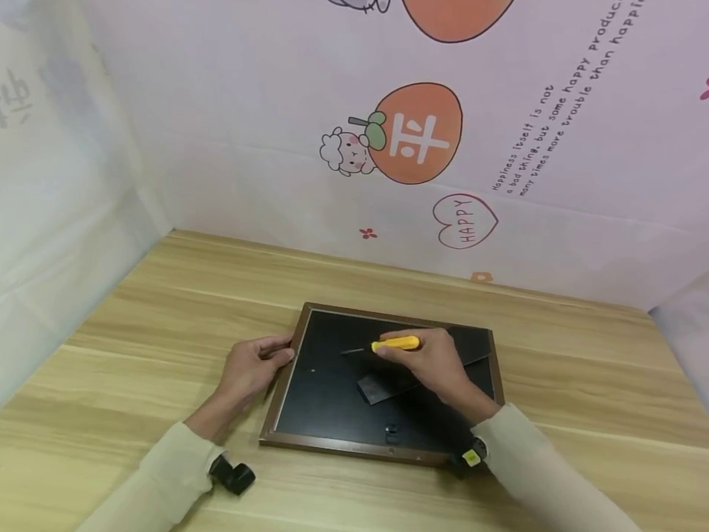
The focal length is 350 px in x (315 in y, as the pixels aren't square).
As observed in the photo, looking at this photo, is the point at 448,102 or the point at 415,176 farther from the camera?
the point at 415,176

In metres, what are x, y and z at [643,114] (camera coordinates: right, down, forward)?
(0.347, -0.202, 0.404)

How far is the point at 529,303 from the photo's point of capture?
670 mm

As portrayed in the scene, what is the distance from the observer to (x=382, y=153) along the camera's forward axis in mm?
510

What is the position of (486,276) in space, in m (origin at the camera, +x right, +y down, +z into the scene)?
(0.270, 0.024, 0.709)

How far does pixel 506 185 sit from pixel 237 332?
1.609 feet

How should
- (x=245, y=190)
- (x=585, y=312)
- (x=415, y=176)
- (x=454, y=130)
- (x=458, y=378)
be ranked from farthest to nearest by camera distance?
(x=585, y=312) → (x=245, y=190) → (x=415, y=176) → (x=454, y=130) → (x=458, y=378)

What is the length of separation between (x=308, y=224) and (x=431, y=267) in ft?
0.85

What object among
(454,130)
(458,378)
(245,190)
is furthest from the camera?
(245,190)

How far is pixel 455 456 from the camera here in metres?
0.40

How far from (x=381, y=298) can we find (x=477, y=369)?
0.20 metres

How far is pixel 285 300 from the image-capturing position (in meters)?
0.63

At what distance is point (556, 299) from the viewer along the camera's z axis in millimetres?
694

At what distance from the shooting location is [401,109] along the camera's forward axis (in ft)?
1.49

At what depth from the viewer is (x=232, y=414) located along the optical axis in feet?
1.42

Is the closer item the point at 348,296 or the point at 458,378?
the point at 458,378

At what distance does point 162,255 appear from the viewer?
68.2 cm

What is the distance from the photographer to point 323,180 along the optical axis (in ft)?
1.88

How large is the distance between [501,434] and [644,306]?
0.58 metres

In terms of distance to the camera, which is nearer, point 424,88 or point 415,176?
point 424,88

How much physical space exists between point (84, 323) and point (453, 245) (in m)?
0.62

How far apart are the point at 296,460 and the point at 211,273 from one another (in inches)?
14.90

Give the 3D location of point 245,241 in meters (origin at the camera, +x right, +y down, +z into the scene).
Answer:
(-0.217, -0.054, 0.726)
